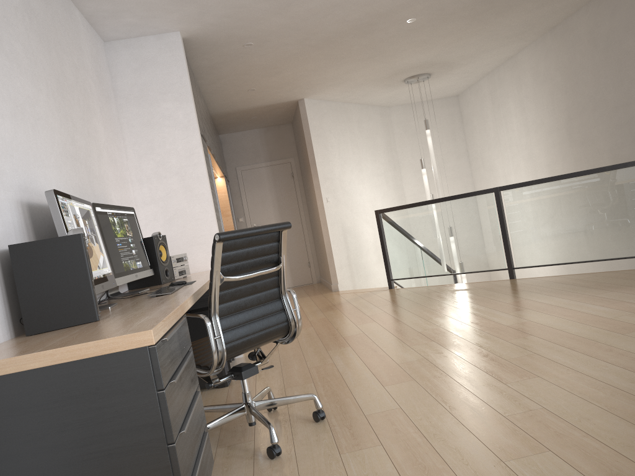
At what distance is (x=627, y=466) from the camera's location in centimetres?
177

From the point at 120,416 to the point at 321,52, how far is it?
4.86 metres

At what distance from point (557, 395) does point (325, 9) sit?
11.5 ft

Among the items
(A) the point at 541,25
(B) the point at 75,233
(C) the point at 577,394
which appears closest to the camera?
(B) the point at 75,233

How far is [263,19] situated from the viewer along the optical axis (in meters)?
4.54

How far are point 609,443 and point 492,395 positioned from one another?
706mm

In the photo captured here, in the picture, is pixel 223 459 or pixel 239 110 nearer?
pixel 223 459

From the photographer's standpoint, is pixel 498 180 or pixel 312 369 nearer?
pixel 312 369

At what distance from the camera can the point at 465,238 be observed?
619 cm

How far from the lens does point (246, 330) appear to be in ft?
8.17

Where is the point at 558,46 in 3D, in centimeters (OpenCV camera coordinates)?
(277, -221, 633)

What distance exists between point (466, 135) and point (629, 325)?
6484 mm

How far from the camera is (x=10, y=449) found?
1467mm

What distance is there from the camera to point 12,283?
2.04 meters

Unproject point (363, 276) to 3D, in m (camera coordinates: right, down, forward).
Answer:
(0.68, 0.56, 8.10)

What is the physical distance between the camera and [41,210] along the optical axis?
8.03 feet

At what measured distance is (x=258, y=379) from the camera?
3700 mm

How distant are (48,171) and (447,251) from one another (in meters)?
4.67

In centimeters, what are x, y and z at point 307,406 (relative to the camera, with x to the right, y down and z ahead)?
(-5, 91, 296)

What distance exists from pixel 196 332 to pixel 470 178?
6951 mm

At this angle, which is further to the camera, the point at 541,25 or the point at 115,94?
the point at 541,25

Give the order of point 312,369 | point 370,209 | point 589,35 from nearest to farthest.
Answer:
point 312,369 < point 589,35 < point 370,209

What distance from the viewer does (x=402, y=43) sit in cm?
588
